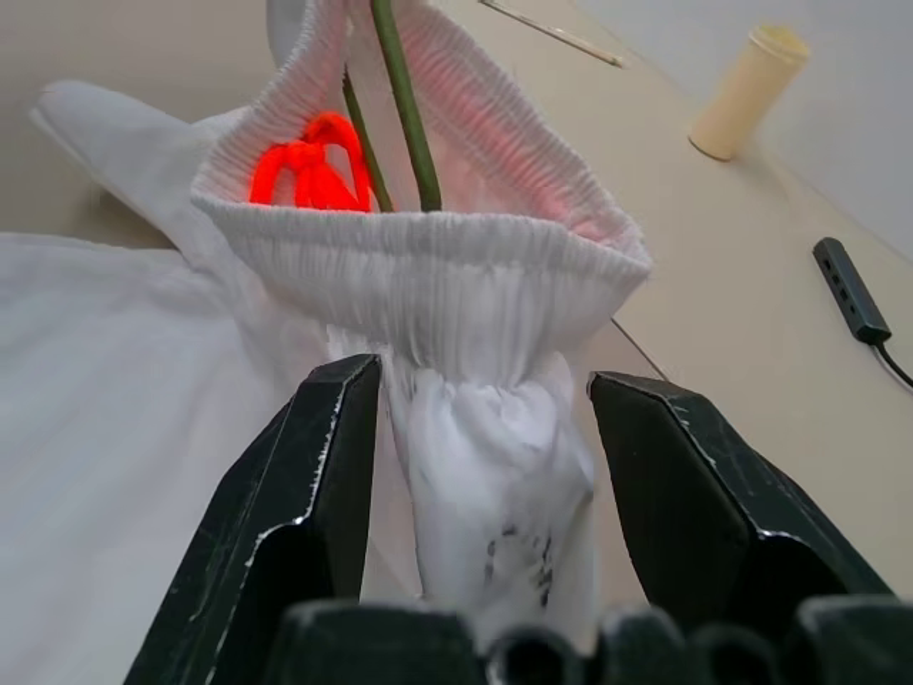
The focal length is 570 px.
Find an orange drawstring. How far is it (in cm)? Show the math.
Position in the image: (321, 189)
Opposite edges: (261, 157), (365, 163)
Span in the image = √((365 − 261)² + (163 − 157)²) = 104 px
Real span ≈ 2.5 cm
Depth = focal length × real span / span in the image = 570 × 2.5 / 104 = 13.7 cm
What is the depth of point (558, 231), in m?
0.09
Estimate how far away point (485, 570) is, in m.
0.08
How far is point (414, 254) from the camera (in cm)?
9.0
